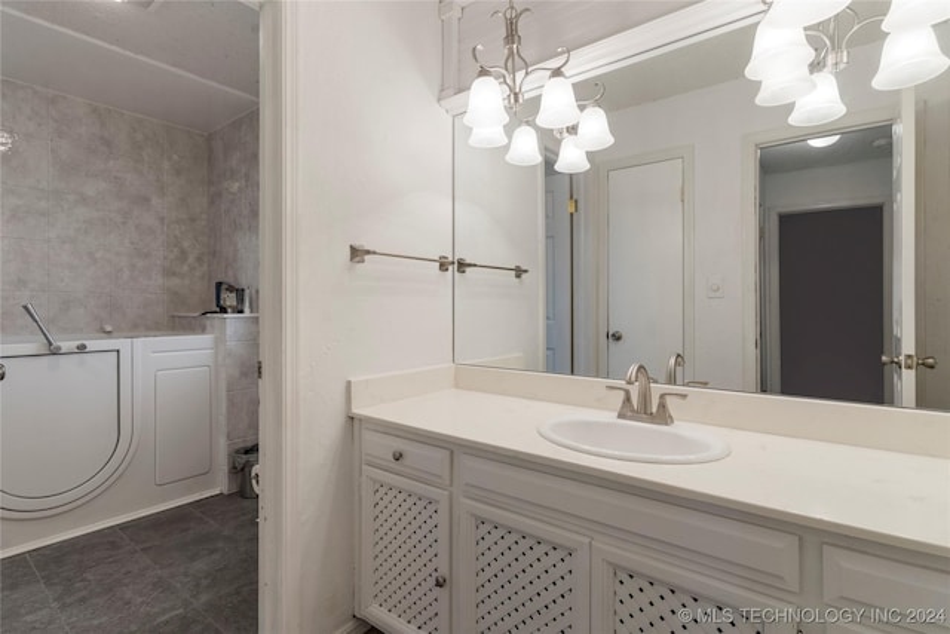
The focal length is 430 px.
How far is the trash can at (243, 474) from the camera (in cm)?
256.8
